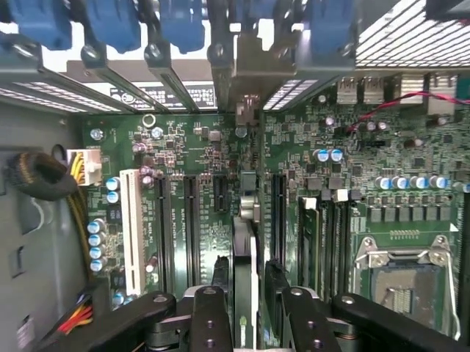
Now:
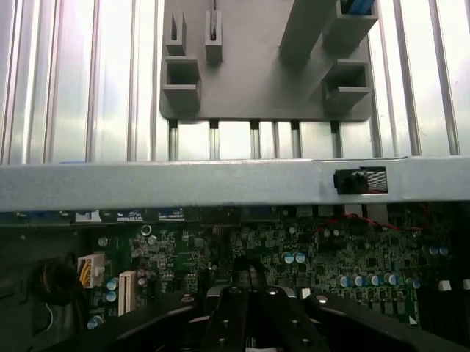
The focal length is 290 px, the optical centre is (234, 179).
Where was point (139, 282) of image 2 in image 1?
[145, 181]
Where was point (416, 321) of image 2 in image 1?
[458, 228]
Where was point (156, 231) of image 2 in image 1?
[161, 122]
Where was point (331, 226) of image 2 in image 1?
[375, 119]
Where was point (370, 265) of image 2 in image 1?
[415, 167]
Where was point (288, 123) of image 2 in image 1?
out of view
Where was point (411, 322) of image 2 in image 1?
[452, 229]
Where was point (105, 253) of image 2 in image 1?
[101, 148]
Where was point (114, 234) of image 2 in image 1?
[110, 126]
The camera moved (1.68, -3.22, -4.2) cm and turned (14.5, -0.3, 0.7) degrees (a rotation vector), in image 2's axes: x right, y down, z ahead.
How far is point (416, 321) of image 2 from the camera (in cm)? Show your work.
Same point in image 1: (458, 228)
Lens distortion: small
With the camera's turn undone = (458, 228) rotated by (-14.5, 0.3, -0.7) degrees = (479, 306)
Disparity in x = 479 − 416 = 63 px
Pixels from centre = 479 − 234 = 245 px
Depth = (focal length × move right − pixels from centre × move ahead) / disparity = (290 × 1.68 − 245 × (-4.2)) / 63 = (487.2 − (-1029)) / 63 = 1516.2 / 63 = 24.1 cm
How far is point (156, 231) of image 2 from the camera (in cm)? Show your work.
Same point in image 1: (161, 122)
Lens distortion: small
With the camera's turn undone = (161, 122) rotated by (-14.5, 0.3, -0.7) degrees = (164, 197)
Disparity in y = 197 − 231 = -34 px
Pixels from centre = 197 − 179 = 18 px
Depth = (focal length × move down − pixels from centre × move ahead) / disparity = (290 × (-3.22) − 18 × (-4.2)) / (-34) = (-933.8 − (-75.6)) / (-34) = -858.2 / (-34) = 25.2 cm
